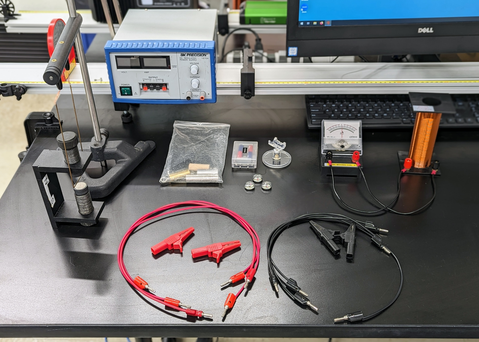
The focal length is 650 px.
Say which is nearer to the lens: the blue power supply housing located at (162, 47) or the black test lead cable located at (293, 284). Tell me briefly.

The black test lead cable is closer to the camera.

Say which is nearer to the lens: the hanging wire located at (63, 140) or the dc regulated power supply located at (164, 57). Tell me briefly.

The hanging wire is closer to the camera.

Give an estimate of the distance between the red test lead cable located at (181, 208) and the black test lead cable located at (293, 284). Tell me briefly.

I'd say 259 mm.

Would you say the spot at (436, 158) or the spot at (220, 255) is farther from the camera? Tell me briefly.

It's the spot at (436, 158).

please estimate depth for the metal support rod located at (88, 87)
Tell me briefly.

I'd estimate 1160 mm.

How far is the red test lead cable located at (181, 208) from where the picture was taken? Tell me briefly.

I'd estimate 1163 mm.

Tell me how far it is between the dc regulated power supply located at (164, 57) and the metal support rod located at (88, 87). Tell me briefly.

154 mm or so.

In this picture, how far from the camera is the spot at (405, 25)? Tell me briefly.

1266 mm from the camera.

